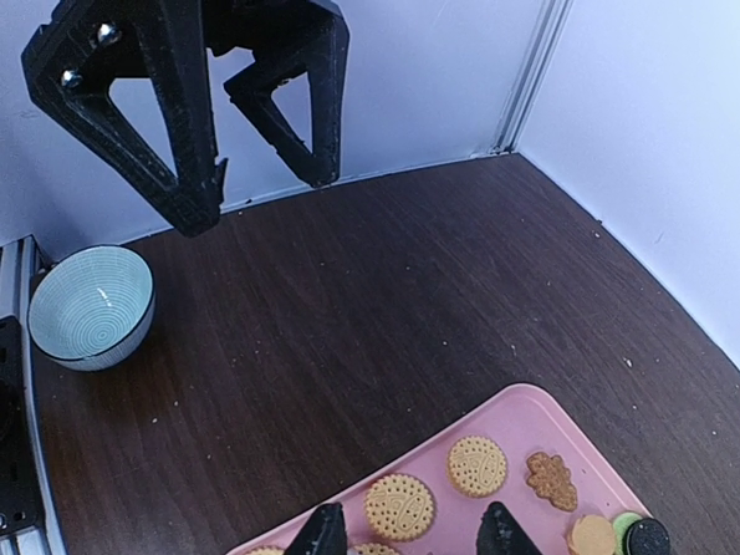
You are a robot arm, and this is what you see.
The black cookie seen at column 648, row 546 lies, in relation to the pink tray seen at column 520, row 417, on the right side of it in the image.
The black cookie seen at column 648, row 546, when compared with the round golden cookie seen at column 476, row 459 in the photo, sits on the right.
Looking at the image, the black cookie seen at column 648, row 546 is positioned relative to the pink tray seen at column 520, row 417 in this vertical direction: down.
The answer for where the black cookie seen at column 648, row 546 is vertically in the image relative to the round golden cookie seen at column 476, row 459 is down.
